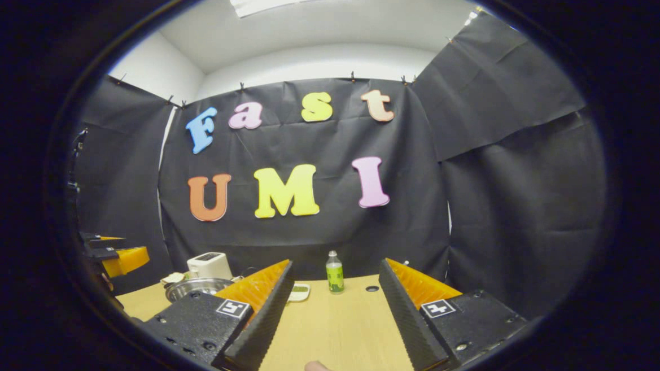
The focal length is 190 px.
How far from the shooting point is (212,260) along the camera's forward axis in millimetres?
589

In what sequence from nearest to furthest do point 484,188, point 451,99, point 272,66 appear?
1. point 484,188
2. point 451,99
3. point 272,66

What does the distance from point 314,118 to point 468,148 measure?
35.33 inches

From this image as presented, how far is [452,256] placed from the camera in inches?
31.28

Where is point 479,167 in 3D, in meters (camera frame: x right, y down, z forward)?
(0.699, -0.106, 0.640)

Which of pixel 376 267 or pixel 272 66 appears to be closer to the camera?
pixel 376 267

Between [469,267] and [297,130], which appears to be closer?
[469,267]

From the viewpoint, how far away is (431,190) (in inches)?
36.13

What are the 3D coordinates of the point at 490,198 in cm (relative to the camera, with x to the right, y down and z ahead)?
(71.7, 5.6, 57.2)

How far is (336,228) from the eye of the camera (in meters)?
0.912

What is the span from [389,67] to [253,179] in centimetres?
180.5

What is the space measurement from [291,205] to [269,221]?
15.6cm

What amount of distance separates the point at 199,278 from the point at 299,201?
25.97 inches

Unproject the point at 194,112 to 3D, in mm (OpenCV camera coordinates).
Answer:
(-946, -591, 902)

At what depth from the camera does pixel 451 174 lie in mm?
841

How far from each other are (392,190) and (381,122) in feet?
1.595

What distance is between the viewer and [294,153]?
1.007 metres

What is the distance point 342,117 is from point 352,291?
105.8 cm

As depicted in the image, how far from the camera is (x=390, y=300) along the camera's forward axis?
0.320ft

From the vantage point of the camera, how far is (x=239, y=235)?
87.9 centimetres

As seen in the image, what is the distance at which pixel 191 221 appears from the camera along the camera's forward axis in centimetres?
81.7

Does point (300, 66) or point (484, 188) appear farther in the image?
point (300, 66)

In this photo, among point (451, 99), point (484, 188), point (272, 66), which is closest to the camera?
point (484, 188)
